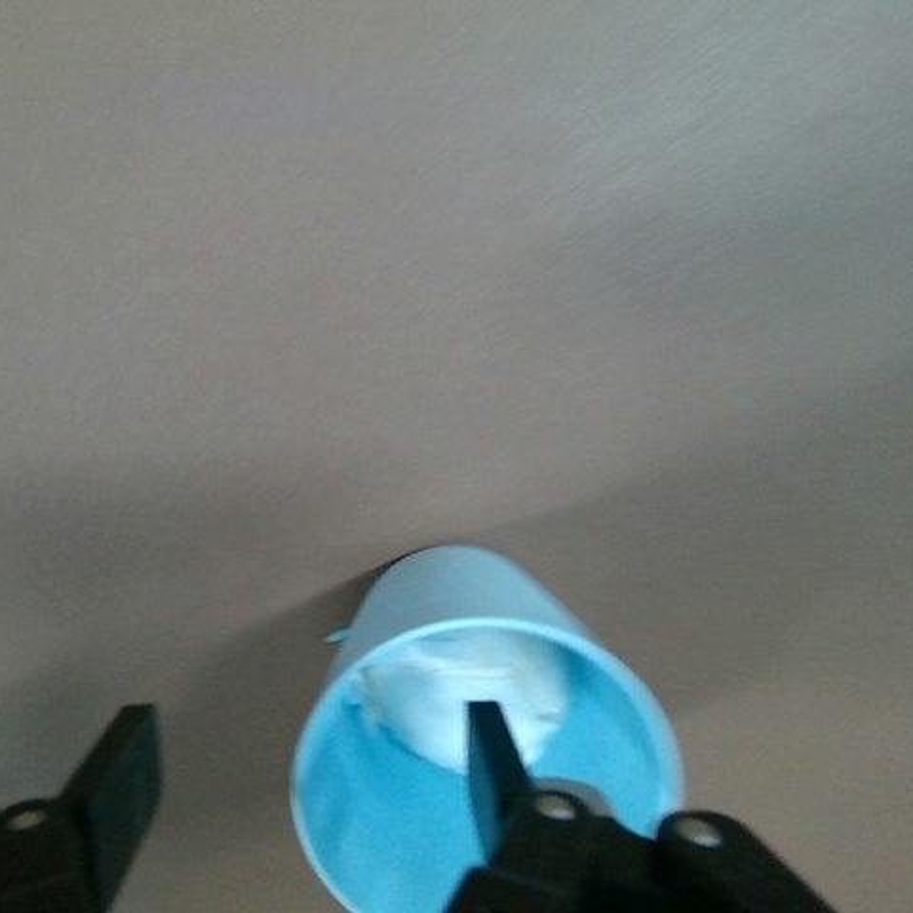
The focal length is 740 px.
sideways offset the sky blue cup vs gripper
I need it in cm. Tell me briefly. -> Best guess: 1.6 centimetres right.
